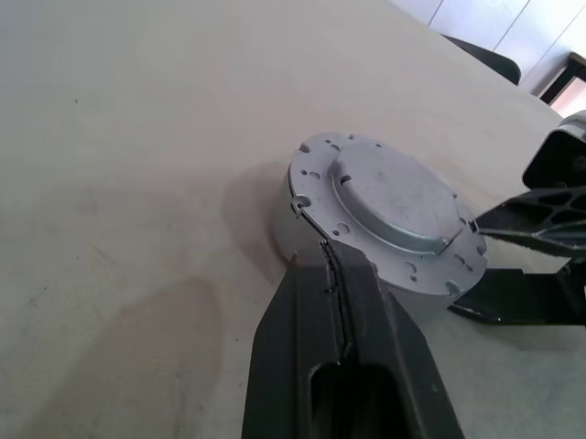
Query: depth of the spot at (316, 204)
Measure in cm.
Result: 13.6
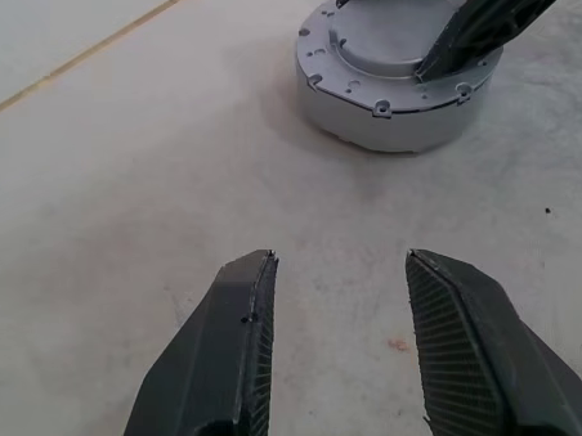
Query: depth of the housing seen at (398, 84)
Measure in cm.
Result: 20.9
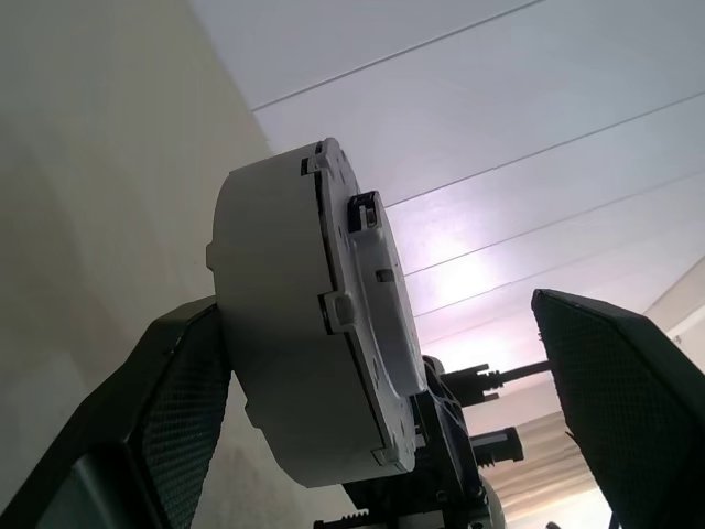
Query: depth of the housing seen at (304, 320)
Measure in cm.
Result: 8.4
